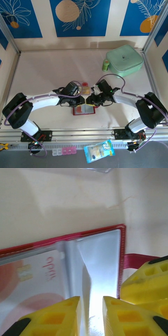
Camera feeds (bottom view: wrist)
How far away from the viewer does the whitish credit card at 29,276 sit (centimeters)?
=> 10.0
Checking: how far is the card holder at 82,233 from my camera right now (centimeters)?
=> 12.3
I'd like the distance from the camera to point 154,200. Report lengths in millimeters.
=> 176
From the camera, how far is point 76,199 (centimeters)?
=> 11.1
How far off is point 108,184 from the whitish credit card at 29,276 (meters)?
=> 0.104
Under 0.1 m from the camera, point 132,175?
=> No
